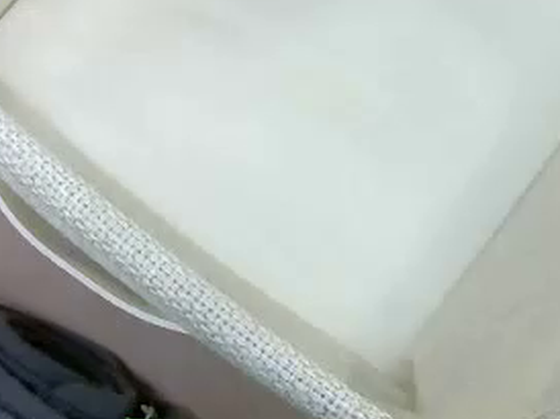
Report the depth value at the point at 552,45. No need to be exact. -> It's 0.27 m away.
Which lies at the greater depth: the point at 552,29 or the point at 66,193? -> The point at 552,29 is farther.
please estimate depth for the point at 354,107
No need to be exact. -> Roughly 0.26 m.
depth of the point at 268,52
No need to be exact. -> The depth is 0.27 m.
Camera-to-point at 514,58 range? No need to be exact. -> It's 0.27 m away.
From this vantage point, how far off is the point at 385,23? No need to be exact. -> 0.27 m from the camera.
